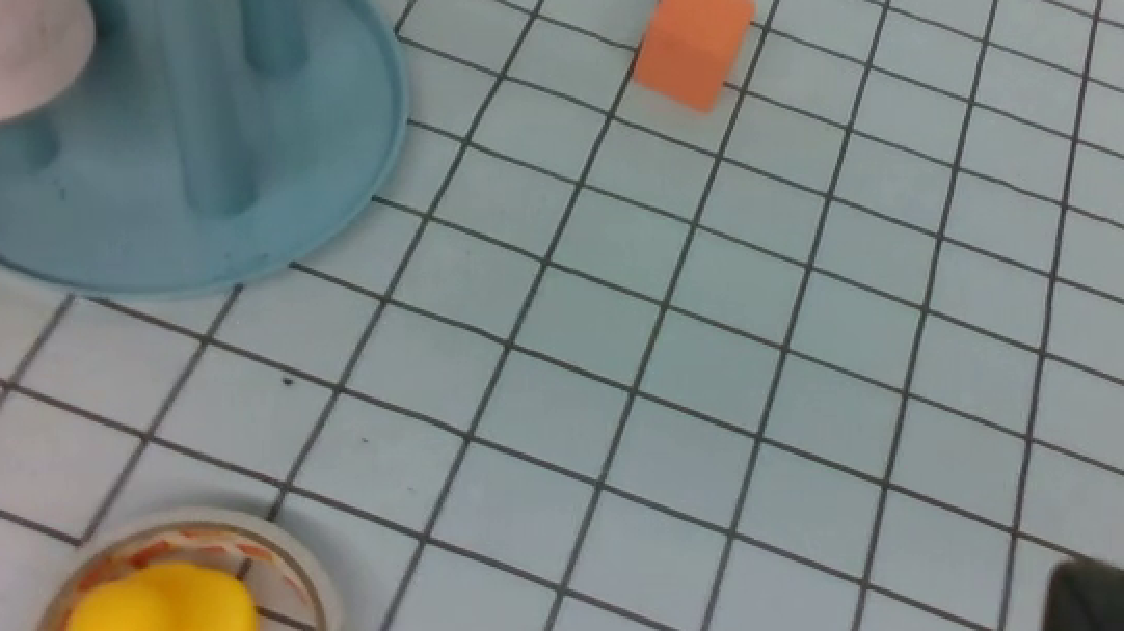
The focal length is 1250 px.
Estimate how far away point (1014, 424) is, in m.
0.473
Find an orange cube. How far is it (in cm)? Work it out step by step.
Location: (701, 21)
Endpoints: (652, 22), (733, 58)
Size in the image = sqrt((733 - 652)^2 + (58 - 22)^2) = 89 px
Actual size ≈ 3.5 cm
Distance = focal length * actual size / size in the image = 1250 * 3.5 / 89 = 49.2 cm
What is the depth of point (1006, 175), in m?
0.537
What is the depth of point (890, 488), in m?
0.449
